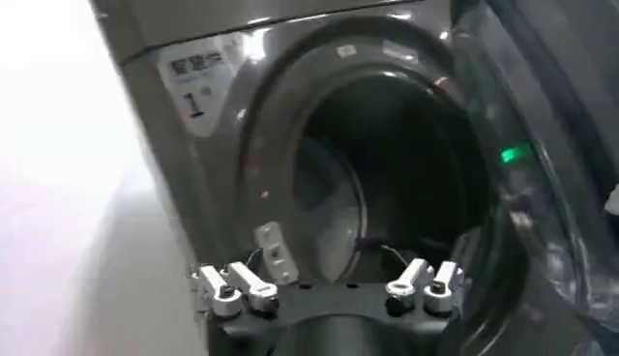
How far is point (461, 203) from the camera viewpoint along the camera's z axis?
0.585m

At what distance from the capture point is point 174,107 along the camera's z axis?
40.0 cm

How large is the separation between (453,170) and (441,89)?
14.7 cm

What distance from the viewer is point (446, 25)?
1.883ft

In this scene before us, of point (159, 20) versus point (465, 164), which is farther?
point (465, 164)

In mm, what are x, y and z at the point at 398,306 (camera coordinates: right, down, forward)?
(39, 55, 141)

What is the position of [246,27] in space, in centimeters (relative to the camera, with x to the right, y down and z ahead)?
(-9.0, -21.7, 44.5)

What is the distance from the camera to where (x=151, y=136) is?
0.412m

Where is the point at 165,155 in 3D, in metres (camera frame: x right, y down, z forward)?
(-0.186, -0.035, 0.409)

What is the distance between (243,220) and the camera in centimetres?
41.3

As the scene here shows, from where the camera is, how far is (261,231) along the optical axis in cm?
41.7

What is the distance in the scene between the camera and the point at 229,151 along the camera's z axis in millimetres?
415

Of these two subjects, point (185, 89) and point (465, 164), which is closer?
point (185, 89)

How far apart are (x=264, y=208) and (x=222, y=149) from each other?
9.4 centimetres

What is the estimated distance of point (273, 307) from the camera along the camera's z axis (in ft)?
0.458

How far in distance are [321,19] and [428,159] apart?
0.993 ft

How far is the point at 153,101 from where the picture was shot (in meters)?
0.404

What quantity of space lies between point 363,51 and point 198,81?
268 millimetres

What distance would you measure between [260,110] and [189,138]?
0.103 meters

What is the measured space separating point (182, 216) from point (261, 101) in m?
0.187

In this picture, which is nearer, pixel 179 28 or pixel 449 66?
pixel 179 28
